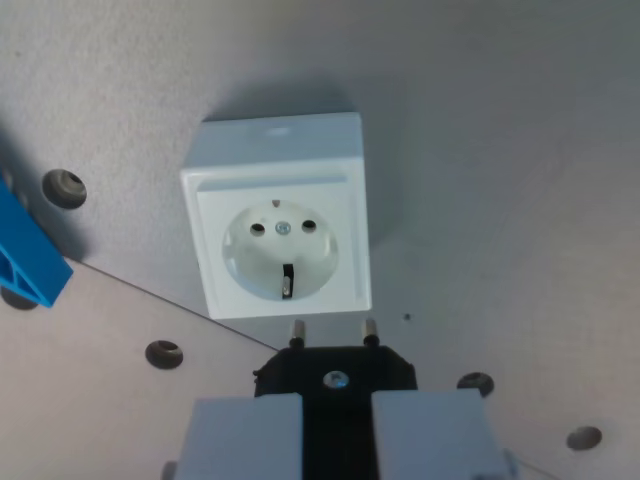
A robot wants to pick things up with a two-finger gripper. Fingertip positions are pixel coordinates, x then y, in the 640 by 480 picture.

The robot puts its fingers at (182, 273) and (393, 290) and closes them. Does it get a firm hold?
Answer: Yes

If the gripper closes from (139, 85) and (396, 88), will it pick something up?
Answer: No

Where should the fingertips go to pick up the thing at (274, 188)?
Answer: [[176, 215], [394, 199]]

